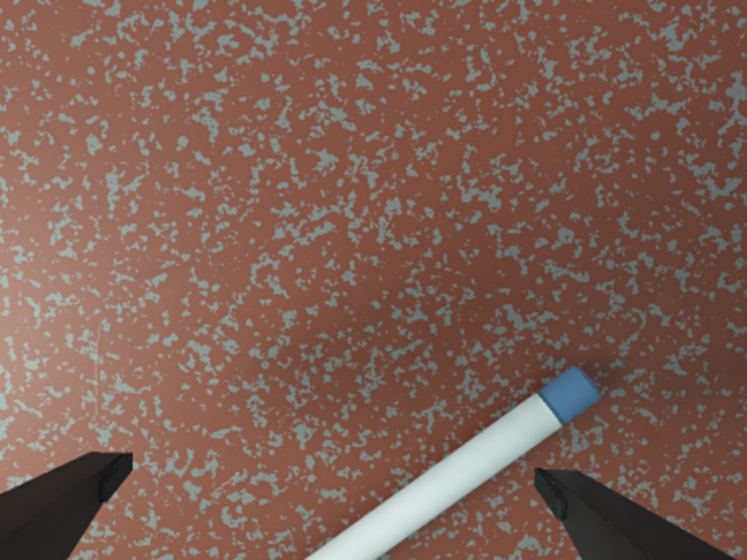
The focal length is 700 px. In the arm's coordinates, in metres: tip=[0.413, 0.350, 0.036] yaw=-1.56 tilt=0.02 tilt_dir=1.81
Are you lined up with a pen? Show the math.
Pen: at (464, 470)
Spot straight below the gripper: (337, 422)
Error right in the picture ~ 0.032 m
Error up in the picture ~ -0.007 m
Picture right, in the arm's axes = (cos(yaw), sin(yaw)) = (cos(-1.56), sin(-1.56)) = (0.011, -1.000)
Picture up, in the arm's axes = (-sin(yaw), cos(yaw)) = (1.000, 0.011)
Move = error right * picture right + error up * picture up = 0.032 * (0.011, -1.000) + (-0.007) * (1.000, 0.011) = (-0.007, -0.032) m
New position = tip + move = (0.413, 0.350) + (-0.007, -0.032) = (0.406, 0.318) m
Length of the move = sqrt((-0.007)**2 + (-0.032)**2) = 0.033 m
Lined up (within 0.02 m)? 0.033 >= 0.02, so no
